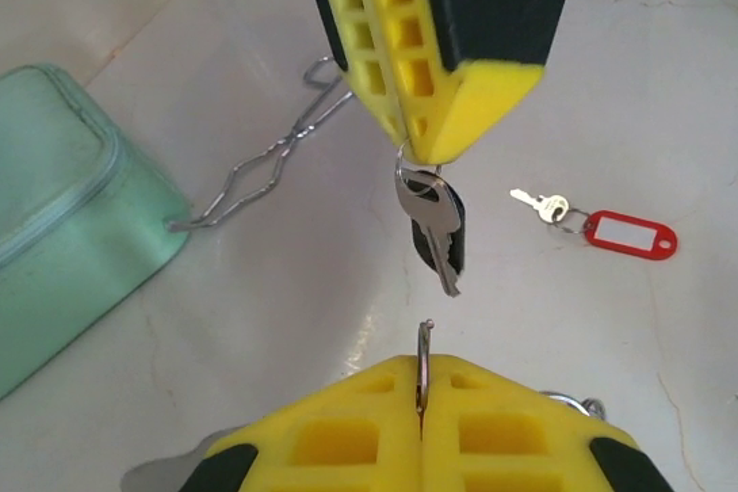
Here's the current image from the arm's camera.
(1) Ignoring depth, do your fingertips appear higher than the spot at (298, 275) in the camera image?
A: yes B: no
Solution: B
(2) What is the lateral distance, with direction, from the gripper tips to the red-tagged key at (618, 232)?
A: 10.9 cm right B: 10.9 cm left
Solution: A
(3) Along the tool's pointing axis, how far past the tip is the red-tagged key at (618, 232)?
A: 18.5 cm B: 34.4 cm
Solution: A
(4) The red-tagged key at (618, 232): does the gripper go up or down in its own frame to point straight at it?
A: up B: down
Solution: B
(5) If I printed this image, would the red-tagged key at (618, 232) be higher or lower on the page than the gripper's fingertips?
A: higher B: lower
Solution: A
